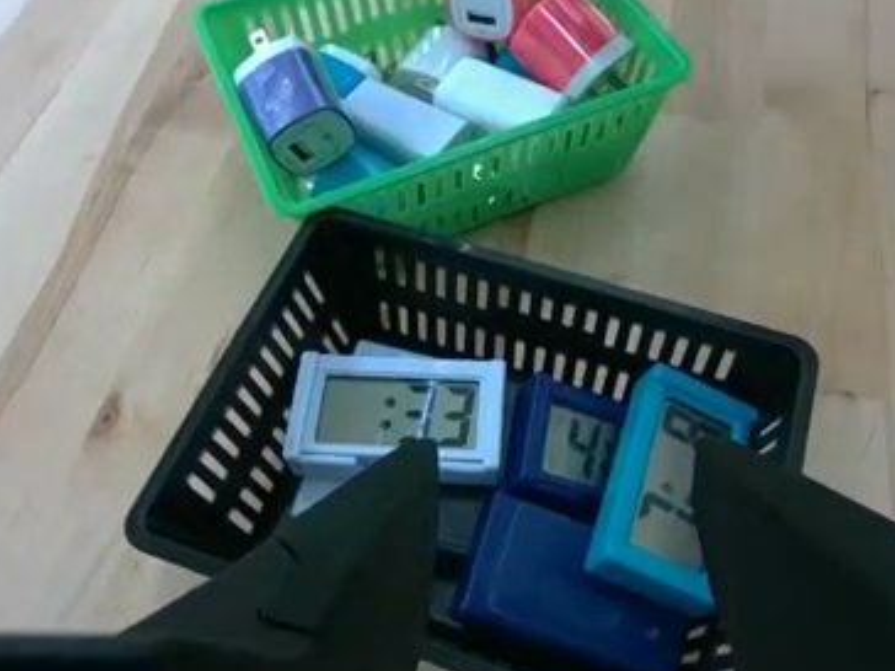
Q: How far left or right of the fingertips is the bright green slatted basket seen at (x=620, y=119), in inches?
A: Right 1.3 inches
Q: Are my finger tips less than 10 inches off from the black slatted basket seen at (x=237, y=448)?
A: Yes
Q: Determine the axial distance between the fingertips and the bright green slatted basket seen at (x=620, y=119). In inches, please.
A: 7.7 inches
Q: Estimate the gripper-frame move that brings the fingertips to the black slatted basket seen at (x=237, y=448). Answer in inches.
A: Left 3.3 inches; down 2.1 inches; forward 4.0 inches
